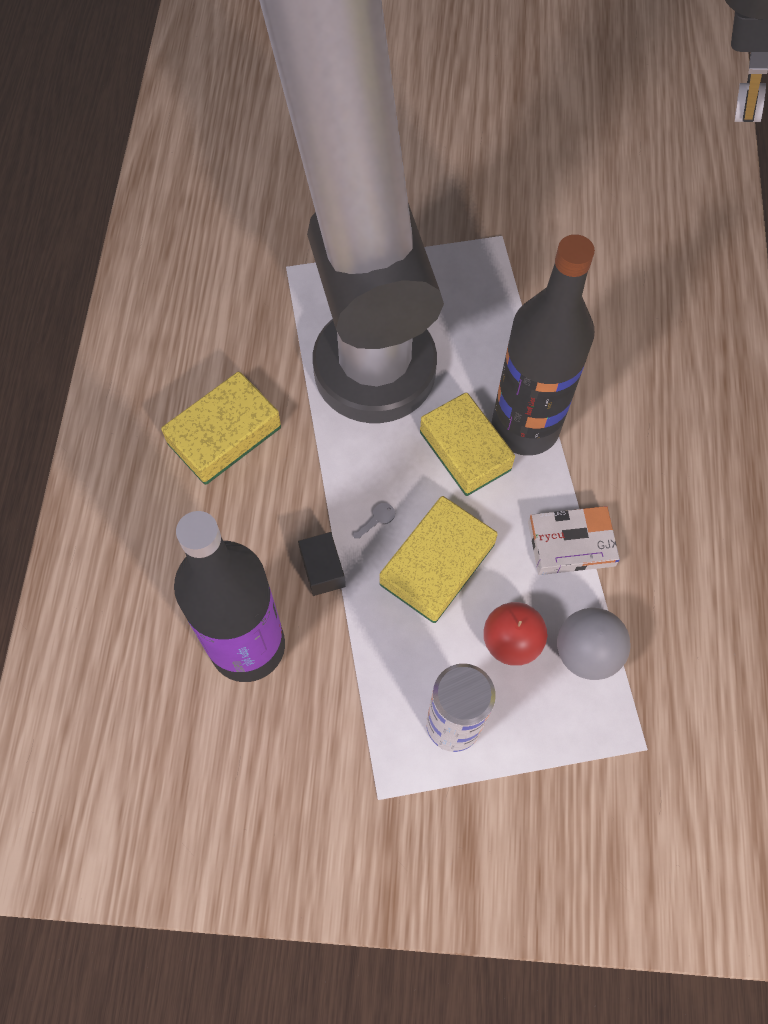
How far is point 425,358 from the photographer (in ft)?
3.551

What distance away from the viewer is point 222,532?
1040mm

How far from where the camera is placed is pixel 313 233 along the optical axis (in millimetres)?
940

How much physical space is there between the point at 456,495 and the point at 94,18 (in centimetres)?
213.6

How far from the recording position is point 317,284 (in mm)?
1163

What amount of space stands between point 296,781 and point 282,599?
18.2 cm

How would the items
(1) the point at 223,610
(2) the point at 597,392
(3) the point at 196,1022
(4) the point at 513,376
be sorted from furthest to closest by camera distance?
(3) the point at 196,1022
(2) the point at 597,392
(4) the point at 513,376
(1) the point at 223,610

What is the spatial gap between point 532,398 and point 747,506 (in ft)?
0.913

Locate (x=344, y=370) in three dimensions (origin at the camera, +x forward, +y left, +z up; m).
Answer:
(1.072, 0.043, 0.153)

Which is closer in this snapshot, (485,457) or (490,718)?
(490,718)

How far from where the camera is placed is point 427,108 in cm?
127.6

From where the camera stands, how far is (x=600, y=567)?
3.349 ft

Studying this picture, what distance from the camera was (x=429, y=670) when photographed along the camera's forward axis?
98.0cm

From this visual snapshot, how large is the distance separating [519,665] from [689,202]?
63.7cm

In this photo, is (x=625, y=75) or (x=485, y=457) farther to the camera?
(x=625, y=75)

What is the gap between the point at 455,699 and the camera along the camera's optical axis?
2.734 ft

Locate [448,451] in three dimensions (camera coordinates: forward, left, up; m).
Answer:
(1.038, -0.067, 0.063)
